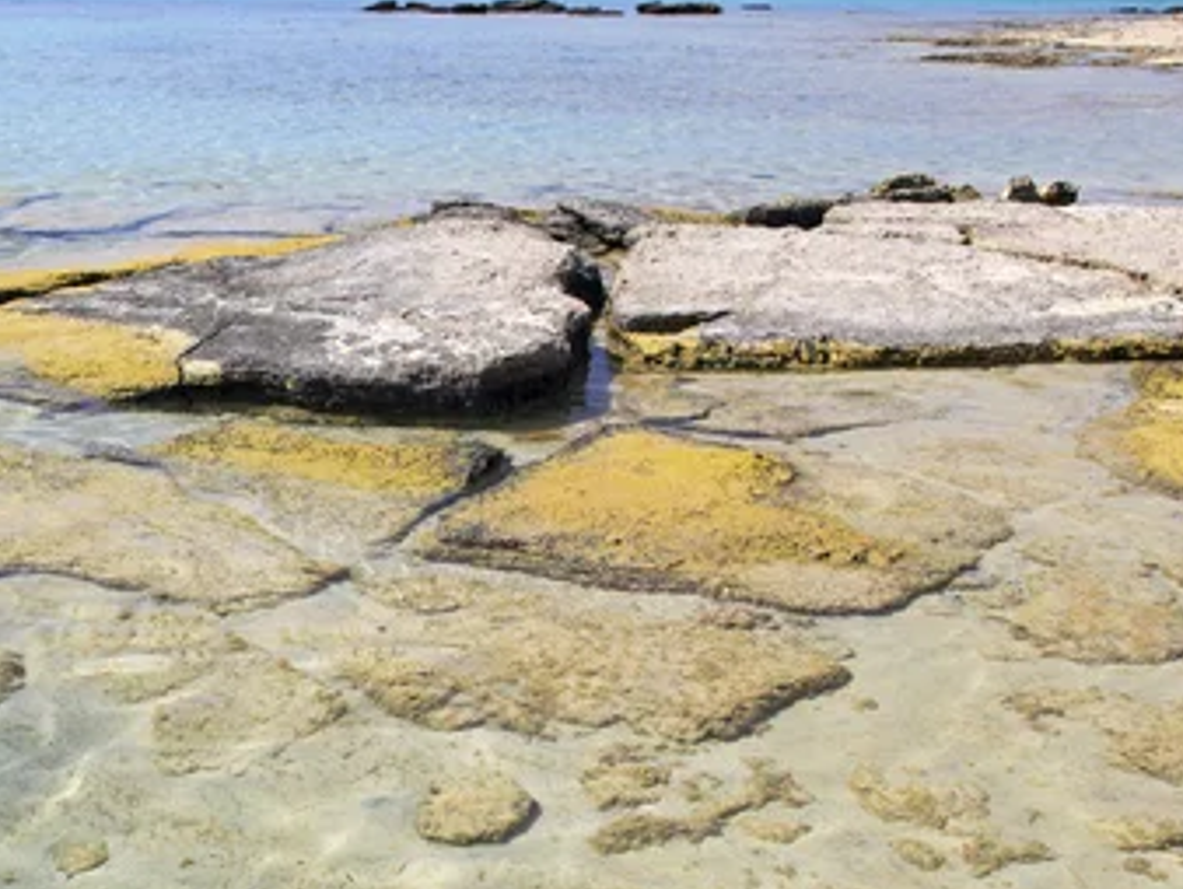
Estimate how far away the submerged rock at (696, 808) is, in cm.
223.4
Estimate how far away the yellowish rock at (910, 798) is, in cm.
228.1
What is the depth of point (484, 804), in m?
2.258
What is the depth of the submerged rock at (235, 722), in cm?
254.5
